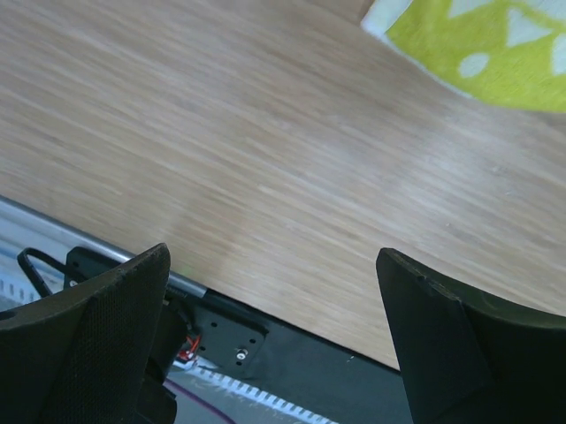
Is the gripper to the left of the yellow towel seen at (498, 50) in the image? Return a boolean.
true
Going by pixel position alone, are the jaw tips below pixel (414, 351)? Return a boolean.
false
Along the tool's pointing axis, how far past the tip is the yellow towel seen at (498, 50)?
3.7 inches
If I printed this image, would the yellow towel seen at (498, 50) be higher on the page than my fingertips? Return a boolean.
true
